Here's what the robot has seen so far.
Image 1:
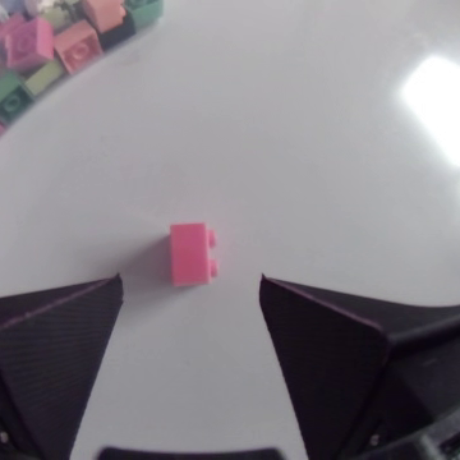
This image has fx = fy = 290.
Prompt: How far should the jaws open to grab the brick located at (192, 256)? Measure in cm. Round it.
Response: 2cm

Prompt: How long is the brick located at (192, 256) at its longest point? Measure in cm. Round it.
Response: 3cm

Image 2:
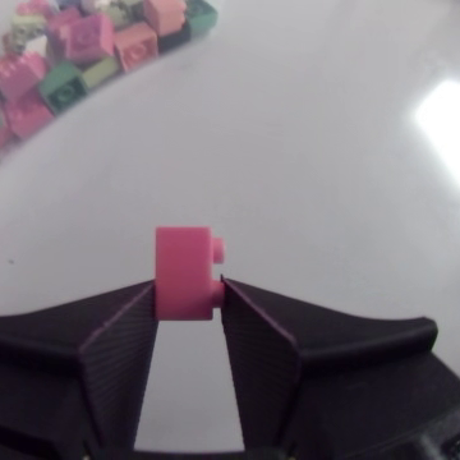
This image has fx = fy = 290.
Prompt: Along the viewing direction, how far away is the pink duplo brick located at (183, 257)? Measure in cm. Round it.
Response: 9cm

